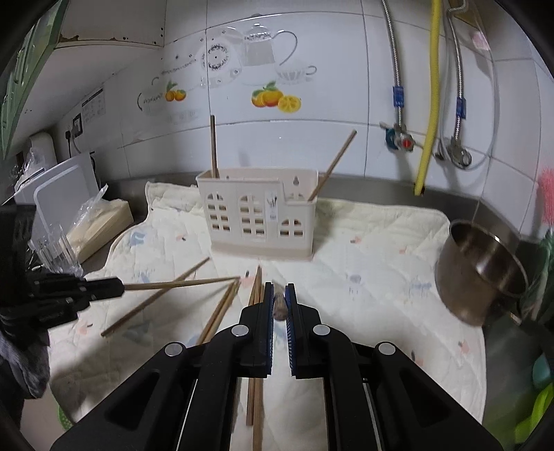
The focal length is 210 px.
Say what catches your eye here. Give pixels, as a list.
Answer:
- shiny steel pot [479,273]

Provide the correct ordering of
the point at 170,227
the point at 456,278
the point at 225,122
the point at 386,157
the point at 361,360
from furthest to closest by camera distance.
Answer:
the point at 170,227 > the point at 225,122 > the point at 386,157 > the point at 456,278 > the point at 361,360

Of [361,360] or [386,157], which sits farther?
[386,157]

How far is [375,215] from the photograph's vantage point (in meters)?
0.397

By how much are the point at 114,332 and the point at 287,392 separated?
0.850 feet

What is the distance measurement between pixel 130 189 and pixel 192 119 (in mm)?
304

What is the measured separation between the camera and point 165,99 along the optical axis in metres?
0.389

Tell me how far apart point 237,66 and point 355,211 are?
0.389 m

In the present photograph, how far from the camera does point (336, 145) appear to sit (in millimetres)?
384

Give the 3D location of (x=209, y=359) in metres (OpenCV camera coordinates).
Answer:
(-0.023, 0.042, 0.062)

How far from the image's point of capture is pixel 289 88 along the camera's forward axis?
339mm

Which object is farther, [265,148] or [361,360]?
[265,148]

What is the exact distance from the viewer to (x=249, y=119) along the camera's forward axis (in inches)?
15.42

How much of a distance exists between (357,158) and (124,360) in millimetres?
521

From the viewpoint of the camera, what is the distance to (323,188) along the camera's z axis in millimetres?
412

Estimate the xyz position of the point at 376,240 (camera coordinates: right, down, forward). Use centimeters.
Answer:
(19.8, 0.9, 39.0)

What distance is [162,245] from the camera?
16.19 inches

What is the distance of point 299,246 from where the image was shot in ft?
1.150
